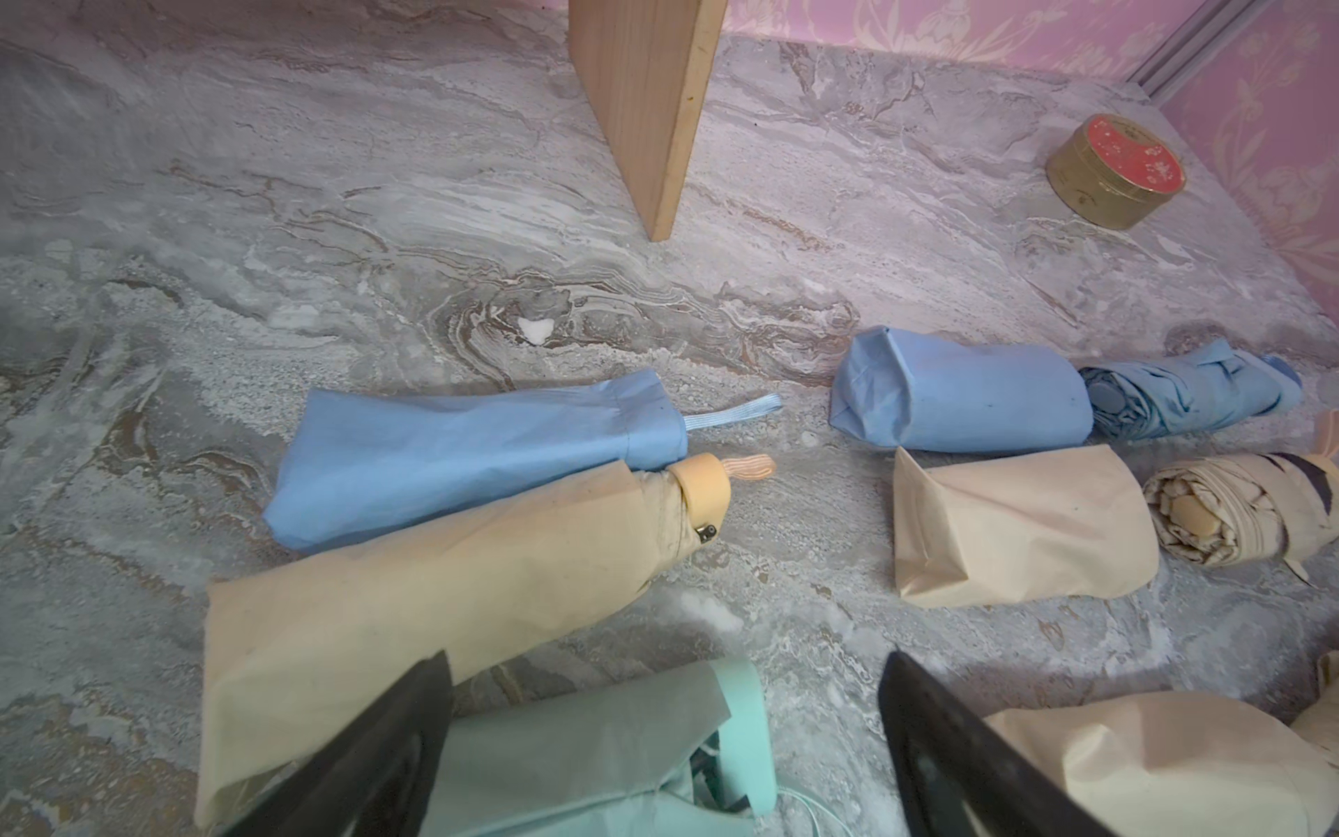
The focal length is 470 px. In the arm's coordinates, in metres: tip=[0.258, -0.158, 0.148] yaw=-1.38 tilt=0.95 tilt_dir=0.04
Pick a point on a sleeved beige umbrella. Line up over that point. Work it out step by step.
Sleeved beige umbrella: at (434, 601)
Spot straight below the gripper: (602, 668)
Gap right in the image ≈ -0.065 m
Gap up in the image ≈ 0.021 m
Image right, in the arm's axes = (cos(yaw), sin(yaw)) = (cos(-1.38), sin(-1.38)) = (0.190, -0.982)
Image up, in the arm's axes = (-sin(yaw), cos(yaw)) = (0.982, 0.190)
Move = gap right * image right + gap up * image up = -0.065 * (0.190, -0.982) + 0.021 * (0.982, 0.190) = (0.008, 0.068) m
Goal = tip + move = (0.258, -0.158) + (0.008, 0.068) = (0.266, -0.090) m
Length of the move = sqrt(0.008^2 + 0.068^2) = 0.068 m
Lined up before moving (within 0.02 m)? 0.068 >= 0.02, so no
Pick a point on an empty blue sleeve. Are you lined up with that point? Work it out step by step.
Empty blue sleeve: at (957, 406)
Spot straight below the gripper: (602, 668)
Gap right in the image ≈ 0.183 m
Gap up in the image ≈ 0.120 m
Image right, in the arm's axes = (cos(yaw), sin(yaw)) = (cos(-1.38), sin(-1.38)) = (0.190, -0.982)
Image up, in the arm's axes = (-sin(yaw), cos(yaw)) = (0.982, 0.190)
Move = gap right * image right + gap up * image up = 0.183 * (0.190, -0.982) + 0.120 * (0.982, 0.190) = (0.153, -0.157) m
Goal = tip + move = (0.258, -0.158) + (0.153, -0.157) = (0.411, -0.315) m
Length of the move = sqrt(0.153^2 + (-0.157)^2) = 0.219 m
Lined up (within 0.02 m)? 0.219 >= 0.02, so no
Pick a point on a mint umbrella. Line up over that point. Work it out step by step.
Mint umbrella: at (594, 755)
Spot straight below the gripper: (602, 668)
Gap right in the image ≈ -0.007 m
Gap up in the image ≈ -0.024 m
Image right, in the arm's axes = (cos(yaw), sin(yaw)) = (cos(-1.38), sin(-1.38)) = (0.190, -0.982)
Image up, in the arm's axes = (-sin(yaw), cos(yaw)) = (0.982, 0.190)
Move = gap right * image right + gap up * image up = -0.007 * (0.190, -0.982) + (-0.024) * (0.982, 0.190) = (-0.025, 0.002) m
Goal = tip + move = (0.258, -0.158) + (-0.025, 0.002) = (0.233, -0.156) m
Length of the move = sqrt((-0.025)^2 + 0.002^2) = 0.025 m
Lined up before moving (within 0.02 m)? 0.025 >= 0.02, so no
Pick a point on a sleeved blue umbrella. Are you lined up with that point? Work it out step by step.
Sleeved blue umbrella: at (472, 465)
Spot straight below the gripper: (602, 668)
Gap right in the image ≈ -0.062 m
Gap up in the image ≈ 0.070 m
Image right, in the arm's axes = (cos(yaw), sin(yaw)) = (cos(-1.38), sin(-1.38)) = (0.190, -0.982)
Image up, in the arm's axes = (-sin(yaw), cos(yaw)) = (0.982, 0.190)
Move = gap right * image right + gap up * image up = -0.062 * (0.190, -0.982) + 0.070 * (0.982, 0.190) = (0.057, 0.074) m
Goal = tip + move = (0.258, -0.158) + (0.057, 0.074) = (0.315, -0.084) m
Length of the move = sqrt(0.057^2 + 0.074^2) = 0.093 m
Lined up (within 0.02 m)? 0.093 >= 0.02, so no
